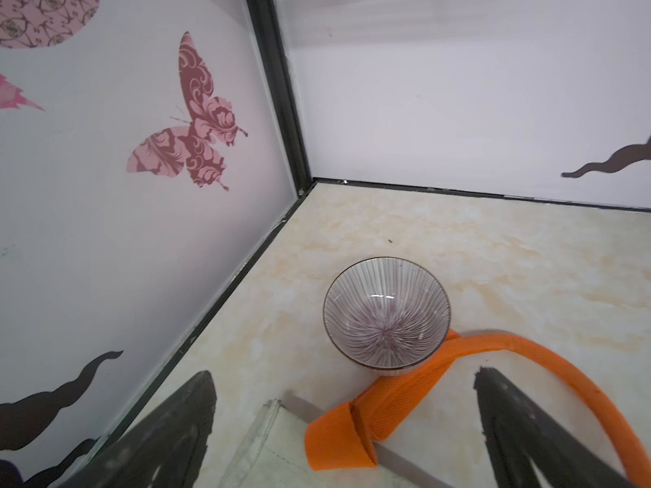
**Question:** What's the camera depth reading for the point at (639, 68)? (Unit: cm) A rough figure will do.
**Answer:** around 30 centimetres

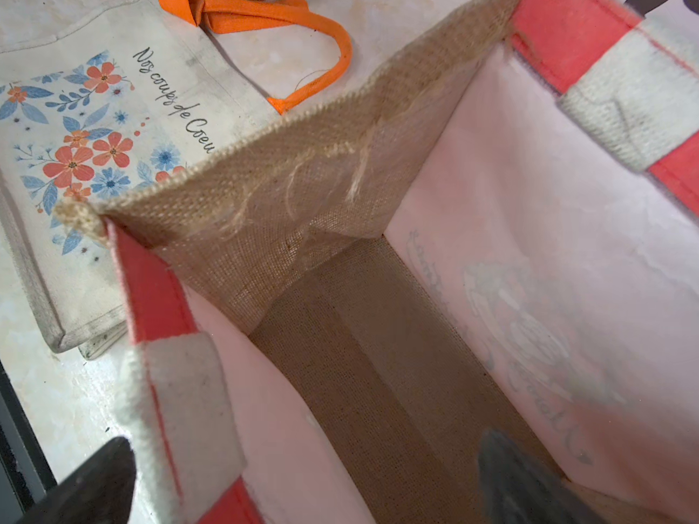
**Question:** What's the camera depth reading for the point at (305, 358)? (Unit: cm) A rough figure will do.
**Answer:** around 32 centimetres

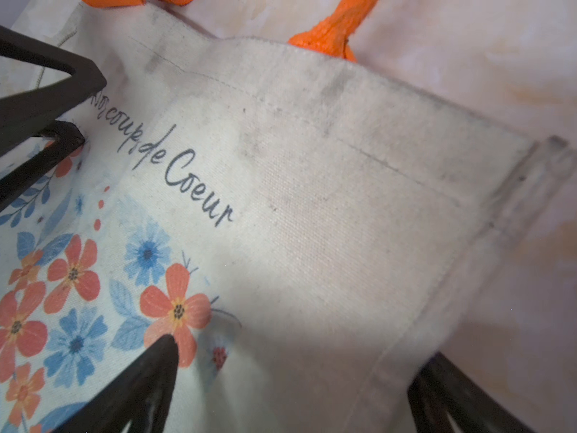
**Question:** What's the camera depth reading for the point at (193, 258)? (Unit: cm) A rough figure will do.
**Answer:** around 11 centimetres

